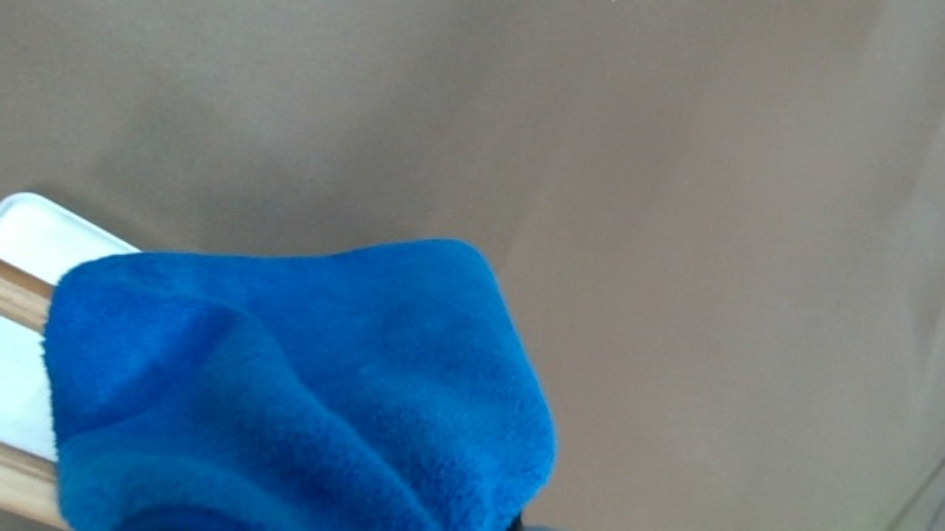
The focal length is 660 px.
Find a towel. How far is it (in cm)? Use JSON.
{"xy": [305, 415], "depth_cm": 13.9}
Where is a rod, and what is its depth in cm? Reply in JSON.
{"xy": [19, 474], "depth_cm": 18.4}
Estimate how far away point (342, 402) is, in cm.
15.5
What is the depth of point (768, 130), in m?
0.535
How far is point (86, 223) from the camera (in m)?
0.294
